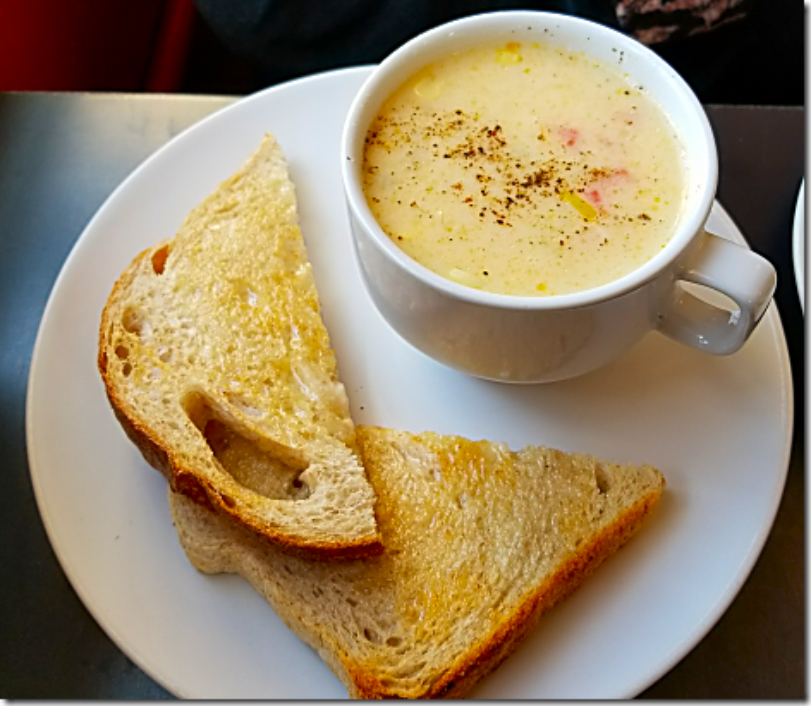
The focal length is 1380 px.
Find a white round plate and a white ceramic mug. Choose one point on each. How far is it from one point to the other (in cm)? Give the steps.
White round plate: at (404, 392), depth ~ 49.6 cm
White ceramic mug: at (566, 315), depth ~ 42.8 cm
Gap across the image ~ 5.6 cm
Depth gap = 49.6 - 42.8 = 6.8 cm
Straight-line distance = sqrt(gap across the image**2 + depth gap**2) = sqrt(5.6**2 + 6.8**2) = 8.8 cm
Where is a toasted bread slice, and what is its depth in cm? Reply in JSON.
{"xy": [439, 559], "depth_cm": 45.6}
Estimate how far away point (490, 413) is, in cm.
49.1
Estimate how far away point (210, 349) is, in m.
0.496
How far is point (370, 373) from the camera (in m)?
0.502
